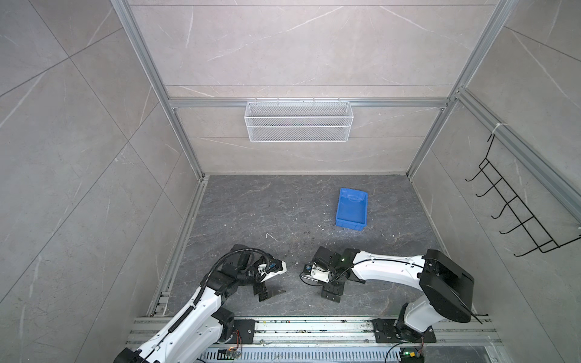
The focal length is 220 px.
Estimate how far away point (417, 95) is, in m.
0.94
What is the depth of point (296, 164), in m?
1.22
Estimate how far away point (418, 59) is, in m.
0.83
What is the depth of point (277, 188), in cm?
117.1
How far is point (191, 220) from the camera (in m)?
1.06
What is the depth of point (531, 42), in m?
0.64
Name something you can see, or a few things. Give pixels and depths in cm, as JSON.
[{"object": "perforated cable tray", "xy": [432, 354], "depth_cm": 71.0}, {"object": "aluminium mounting rail", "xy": [298, 332], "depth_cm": 76.1}, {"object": "white wire mesh basket", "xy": [263, 125], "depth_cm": 95.9}, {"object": "blue plastic bin", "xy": [352, 204], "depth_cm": 109.9}, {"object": "black wire hook rack", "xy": [514, 212], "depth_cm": 68.0}]
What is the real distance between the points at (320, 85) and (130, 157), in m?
0.75
